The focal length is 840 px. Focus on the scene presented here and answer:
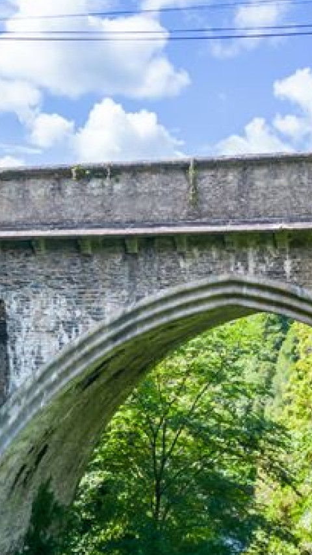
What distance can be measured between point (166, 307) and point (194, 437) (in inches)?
156

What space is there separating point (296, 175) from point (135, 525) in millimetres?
6274

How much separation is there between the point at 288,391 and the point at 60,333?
11.1m

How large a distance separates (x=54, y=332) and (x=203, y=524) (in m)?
4.48

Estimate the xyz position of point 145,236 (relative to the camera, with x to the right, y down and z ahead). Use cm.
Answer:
(-13, -53, 1093)

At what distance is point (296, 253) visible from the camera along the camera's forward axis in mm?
10441

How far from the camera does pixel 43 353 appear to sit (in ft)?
37.4

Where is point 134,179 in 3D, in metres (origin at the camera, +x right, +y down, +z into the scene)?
(-0.29, -1.31, 11.20)

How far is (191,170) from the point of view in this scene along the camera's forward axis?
10.9 meters

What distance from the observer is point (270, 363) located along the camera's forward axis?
34566 mm

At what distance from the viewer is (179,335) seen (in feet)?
42.9

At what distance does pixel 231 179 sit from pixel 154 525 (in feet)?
18.9

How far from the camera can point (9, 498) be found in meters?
12.8

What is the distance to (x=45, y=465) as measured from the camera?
43.5ft

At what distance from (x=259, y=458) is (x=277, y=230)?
532cm

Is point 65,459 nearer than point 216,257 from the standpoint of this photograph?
No

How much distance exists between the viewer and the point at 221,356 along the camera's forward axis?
1426cm

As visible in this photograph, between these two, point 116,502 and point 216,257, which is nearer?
point 216,257

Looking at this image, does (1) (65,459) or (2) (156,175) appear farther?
(1) (65,459)

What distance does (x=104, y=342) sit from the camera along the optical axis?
11.2 metres

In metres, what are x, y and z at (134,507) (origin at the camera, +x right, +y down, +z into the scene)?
(-0.36, 3.84, 13.94)
